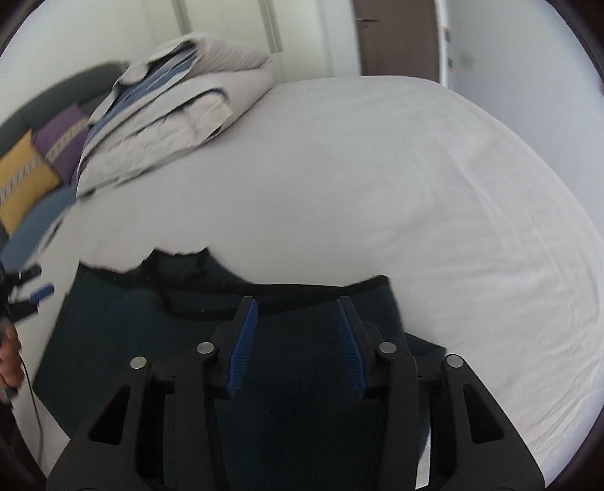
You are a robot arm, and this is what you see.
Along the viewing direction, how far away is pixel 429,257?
Pixel 429,257 sits about 8.7 inches away.
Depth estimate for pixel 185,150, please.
Pixel 185,150 sits about 19.8 inches away.
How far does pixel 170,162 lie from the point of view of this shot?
Estimated at 20.6 inches.
